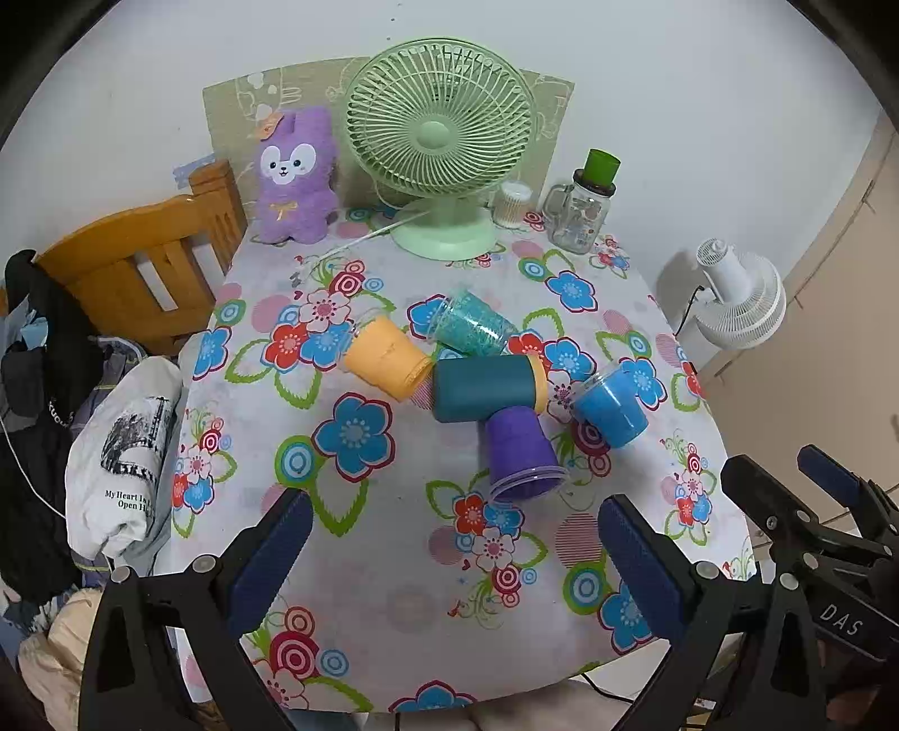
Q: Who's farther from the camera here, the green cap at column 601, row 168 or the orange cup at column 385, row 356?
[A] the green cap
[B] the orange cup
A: [A]
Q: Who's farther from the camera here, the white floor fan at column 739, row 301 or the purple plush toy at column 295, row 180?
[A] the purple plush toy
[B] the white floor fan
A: [B]
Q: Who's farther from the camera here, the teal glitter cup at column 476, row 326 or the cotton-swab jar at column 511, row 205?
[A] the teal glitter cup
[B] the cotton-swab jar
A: [B]
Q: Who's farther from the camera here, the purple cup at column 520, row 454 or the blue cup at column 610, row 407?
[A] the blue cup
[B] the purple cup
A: [A]
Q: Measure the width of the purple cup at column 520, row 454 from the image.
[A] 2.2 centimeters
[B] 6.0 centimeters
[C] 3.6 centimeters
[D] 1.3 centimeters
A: [B]
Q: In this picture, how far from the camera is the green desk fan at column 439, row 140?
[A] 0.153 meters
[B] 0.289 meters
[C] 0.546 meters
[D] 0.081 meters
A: [B]
